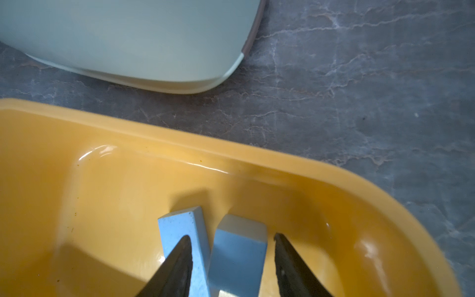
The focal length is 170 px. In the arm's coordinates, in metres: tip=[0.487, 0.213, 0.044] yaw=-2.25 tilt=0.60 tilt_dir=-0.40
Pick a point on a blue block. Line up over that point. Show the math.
Blue block: pixel (240, 244)
Where the gripper would land: (233, 242)
Gap right in the image ≈ 0.005 m
Gap up in the image ≈ 0.000 m
Image right, in the arm's axes = (cos(yaw), sin(yaw)) = (cos(-2.25), sin(-2.25)) = (-0.628, -0.778)
Image up, in the arm's axes = (-sin(yaw), cos(yaw)) = (0.778, -0.628)
Move = gap right × image right + gap up × image up = 0.005 × (-0.628, -0.778) + 0.000 × (0.778, -0.628) = (-0.003, -0.004) m
Target = tip + move = (0.487, 0.213) + (-0.003, -0.004) = (0.484, 0.209) m
Distance to move = √((-0.003)² + (-0.004)²) = 0.005 m
Lined up to begin with (within 0.02 m)? 0.005 < 0.02, so yes
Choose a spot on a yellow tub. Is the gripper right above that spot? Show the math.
Yellow tub: pixel (94, 174)
Where the gripper would land: (233, 242)
Gap right in the image ≈ -0.130 m
Gap up in the image ≈ 0.032 m
Image right, in the arm's axes = (cos(yaw), sin(yaw)) = (cos(-2.25), sin(-2.25)) = (-0.628, -0.778)
Image up, in the arm's axes = (-sin(yaw), cos(yaw)) = (0.778, -0.628)
Move = gap right × image right + gap up × image up = -0.130 × (-0.628, -0.778) + 0.032 × (0.778, -0.628) = (0.107, 0.081) m
Target = tip + move = (0.487, 0.213) + (0.107, 0.081) = (0.594, 0.294) m
Distance to move = √(0.107² + 0.081²) = 0.134 m
Lined up (within 0.02 m)? 0.134 ≥ 0.02, so no
